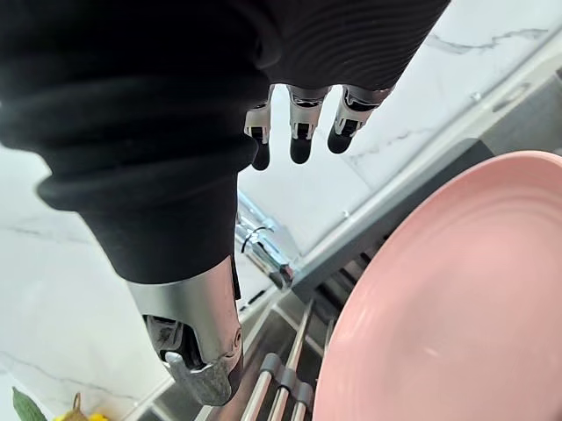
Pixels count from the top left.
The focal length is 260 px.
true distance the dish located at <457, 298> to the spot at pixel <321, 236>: 28.3 centimetres
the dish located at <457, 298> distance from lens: 16.7 centimetres
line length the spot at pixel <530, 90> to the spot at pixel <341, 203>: 25.3 centimetres
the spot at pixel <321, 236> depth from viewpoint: 44.7 centimetres
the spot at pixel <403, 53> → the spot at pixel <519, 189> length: 12.0 centimetres
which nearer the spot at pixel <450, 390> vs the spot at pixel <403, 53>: the spot at pixel <403, 53>
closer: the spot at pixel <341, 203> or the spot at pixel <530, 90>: the spot at pixel <530, 90>
